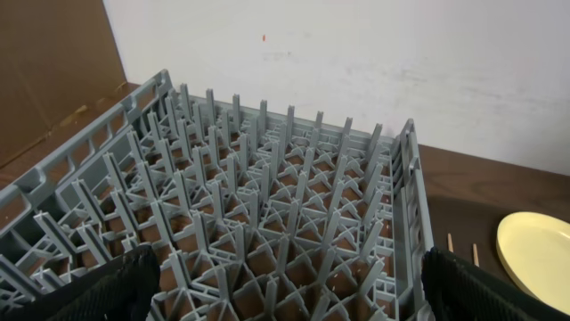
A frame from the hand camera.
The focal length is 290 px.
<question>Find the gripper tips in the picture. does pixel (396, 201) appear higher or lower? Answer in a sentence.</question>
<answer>Pixel (396, 201) is higher in the picture.</answer>
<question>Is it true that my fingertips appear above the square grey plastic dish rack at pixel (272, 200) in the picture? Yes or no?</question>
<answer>No.</answer>
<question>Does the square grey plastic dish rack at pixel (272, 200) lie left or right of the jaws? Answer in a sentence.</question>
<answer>Horizontally, the square grey plastic dish rack at pixel (272, 200) is offset from the gripper to the left.</answer>
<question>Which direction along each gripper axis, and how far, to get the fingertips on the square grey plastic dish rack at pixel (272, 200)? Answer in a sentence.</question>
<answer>In the end effector's frame, the offset from the fingertips to the square grey plastic dish rack at pixel (272, 200) is 0.024m to the left, 0.183m down and 0.311m forward.</answer>
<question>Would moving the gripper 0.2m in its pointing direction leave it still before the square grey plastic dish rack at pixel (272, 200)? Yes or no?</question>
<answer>Yes.</answer>
